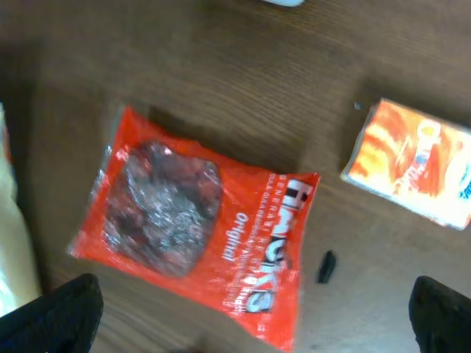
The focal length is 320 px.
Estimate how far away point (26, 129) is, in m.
0.255
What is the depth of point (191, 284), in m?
0.203
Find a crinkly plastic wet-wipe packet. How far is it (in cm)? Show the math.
Pixel: (424, 161)
Edge pixels: (403, 205), (441, 120)
Size in pixels = √((441 − 403)² + (205 − 120)²) = 93 px
Actual size ≈ 5.3 cm
Distance from the camera = focal length × actual size / size in pixels = 320 × 5.3 / 93 = 18.2 cm
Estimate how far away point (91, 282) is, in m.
0.090
